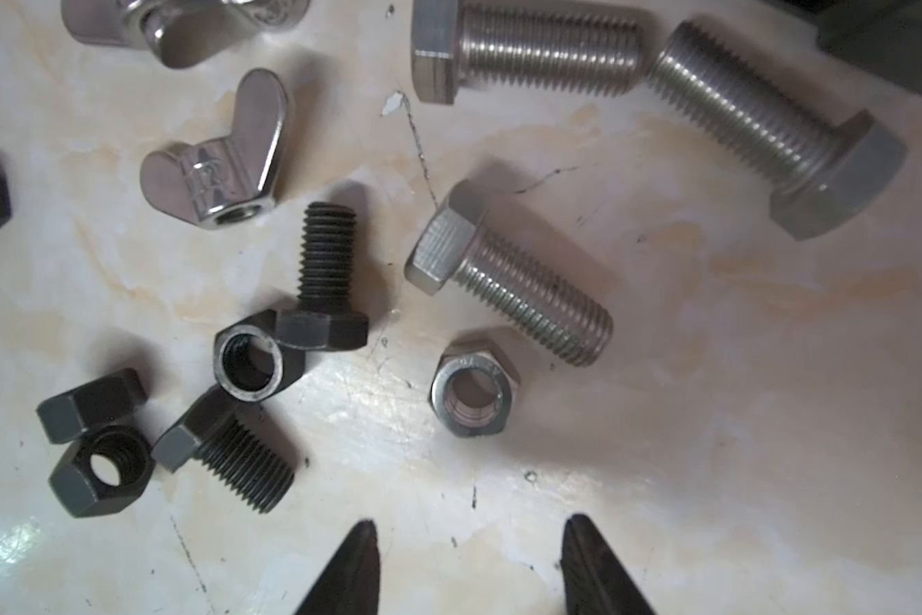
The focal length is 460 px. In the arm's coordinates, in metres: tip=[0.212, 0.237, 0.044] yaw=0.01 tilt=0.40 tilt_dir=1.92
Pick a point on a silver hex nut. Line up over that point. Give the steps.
Silver hex nut: at (471, 397)
Spot straight below the gripper: (495, 468)
Error right in the image ~ -0.006 m
Error up in the image ~ 0.019 m
Image right, in the arm's axes = (cos(yaw), sin(yaw)) = (cos(0.01), sin(0.01)) = (1.000, 0.010)
Image up, in the arm's axes = (-sin(yaw), cos(yaw)) = (-0.010, 1.000)
Move = error right * image right + error up * image up = -0.006 * (1.000, 0.010) + 0.019 * (-0.010, 1.000) = (-0.006, 0.019) m
Target = tip + move = (0.212, 0.237) + (-0.006, 0.019) = (0.206, 0.256) m
Distance to move = sqrt((-0.006)**2 + 0.019**2) = 0.01992 m
Already lined up (within 0.02 m)? 0.01992 < 0.02, so yes
